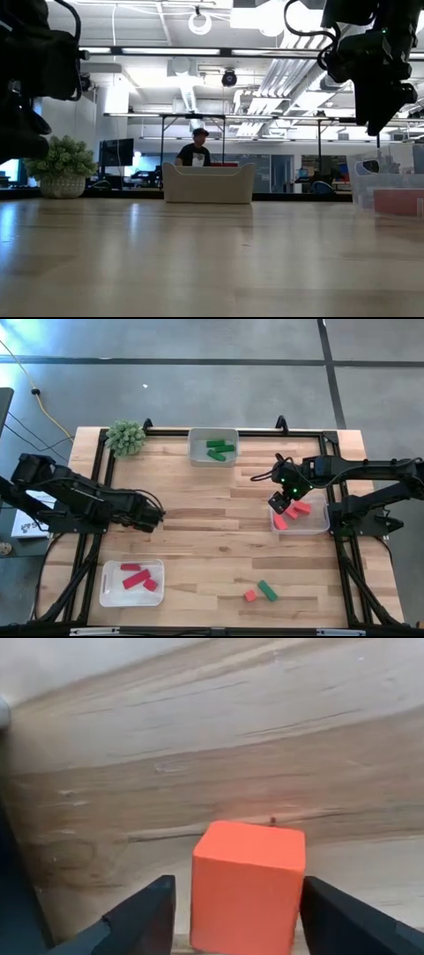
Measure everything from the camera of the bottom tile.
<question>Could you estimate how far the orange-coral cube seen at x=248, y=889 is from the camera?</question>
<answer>95 mm</answer>
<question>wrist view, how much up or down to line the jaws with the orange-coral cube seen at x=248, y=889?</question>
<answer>8 mm up</answer>
